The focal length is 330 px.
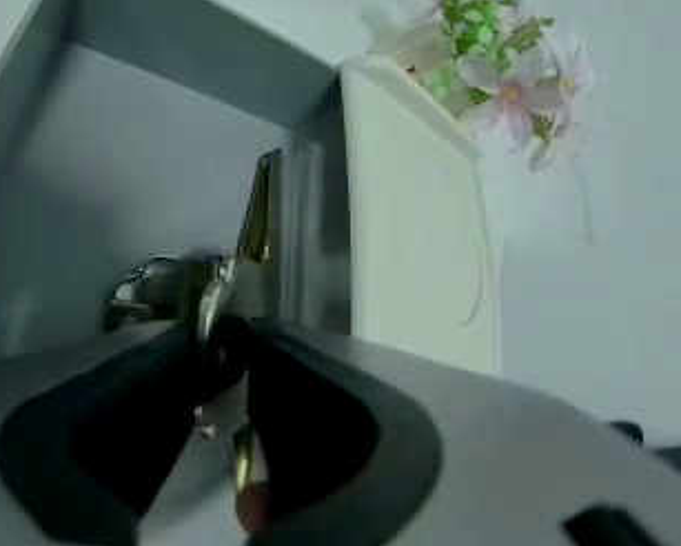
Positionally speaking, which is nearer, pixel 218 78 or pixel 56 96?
pixel 56 96

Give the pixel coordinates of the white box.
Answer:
[422, 236]

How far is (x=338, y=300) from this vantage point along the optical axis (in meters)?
0.142

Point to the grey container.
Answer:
[7, 145]

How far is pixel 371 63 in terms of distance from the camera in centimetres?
12.8

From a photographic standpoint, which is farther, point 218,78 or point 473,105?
point 473,105

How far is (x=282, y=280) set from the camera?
0.166 meters

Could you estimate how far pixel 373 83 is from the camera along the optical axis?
0.136 metres

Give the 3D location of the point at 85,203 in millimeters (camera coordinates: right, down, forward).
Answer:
(-91, -20, 97)

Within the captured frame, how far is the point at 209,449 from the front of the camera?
152 millimetres

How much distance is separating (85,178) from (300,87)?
0.105 m

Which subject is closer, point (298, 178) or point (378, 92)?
point (378, 92)

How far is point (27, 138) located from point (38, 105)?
0.015 meters

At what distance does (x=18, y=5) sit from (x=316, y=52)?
21.8 centimetres

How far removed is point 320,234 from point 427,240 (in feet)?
0.158

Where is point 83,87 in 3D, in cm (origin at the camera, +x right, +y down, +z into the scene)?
(-9.9, -6.8, 9.0)

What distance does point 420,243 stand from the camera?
0.503 ft

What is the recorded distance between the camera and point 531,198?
1.746ft

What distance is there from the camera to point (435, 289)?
0.528ft
